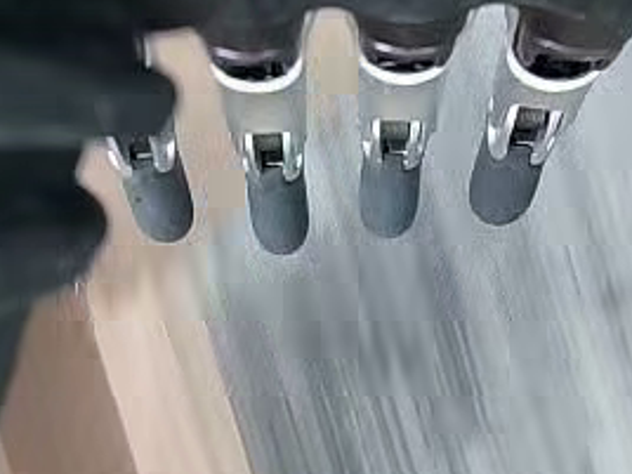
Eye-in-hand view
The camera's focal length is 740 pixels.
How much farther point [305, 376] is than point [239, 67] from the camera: 644 mm.
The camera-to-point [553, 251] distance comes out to 651 mm.
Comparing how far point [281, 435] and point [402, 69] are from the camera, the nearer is point [402, 69].
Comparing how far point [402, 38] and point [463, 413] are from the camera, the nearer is point [402, 38].
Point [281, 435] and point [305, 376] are 72 mm apart.
